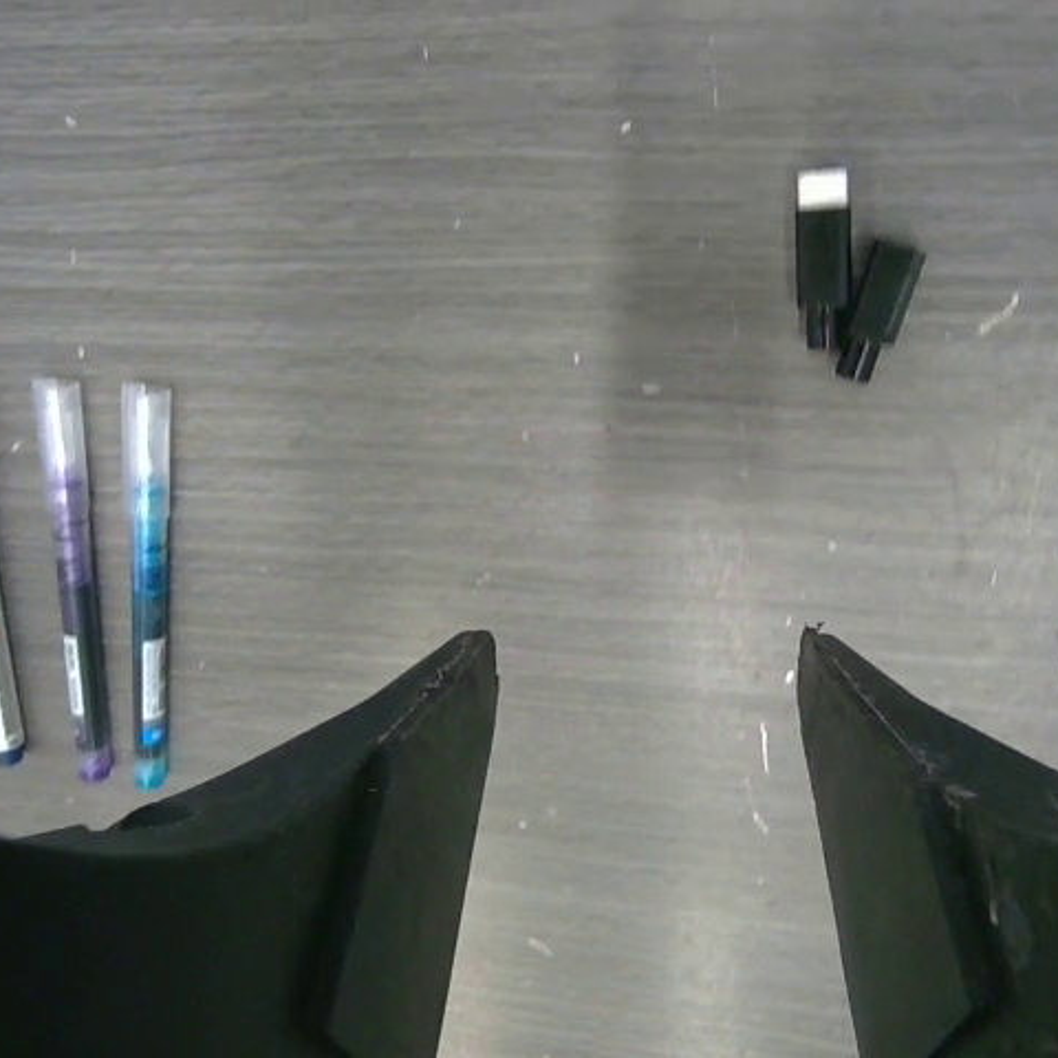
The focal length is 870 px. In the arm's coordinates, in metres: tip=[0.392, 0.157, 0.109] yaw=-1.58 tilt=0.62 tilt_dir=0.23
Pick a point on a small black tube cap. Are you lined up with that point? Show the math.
Small black tube cap: at (895, 265)
Where the gripper would land, going straight down: (701, 513)
Gap right in the image ≈ 0.046 m
Gap up in the image ≈ 0.064 m
Image right, in the arm's axes = (cos(yaw), sin(yaw)) = (cos(-1.58), sin(-1.58)) = (-0.009, -1.000)
Image up, in the arm's axes = (-sin(yaw), cos(yaw)) = (1.000, -0.009)
Move = gap right · image right + gap up · image up = 0.046 · (-0.009, -1.000) + 0.064 · (1.000, -0.009) = (0.064, -0.047) m
Target = tip + move = (0.392, 0.157) + (0.064, -0.047) = (0.456, 0.110) m
Distance to move = √(0.064² + (-0.047)²) = 0.079 m
Lined up (within 0.02 m)? 0.079 ≥ 0.02, so no
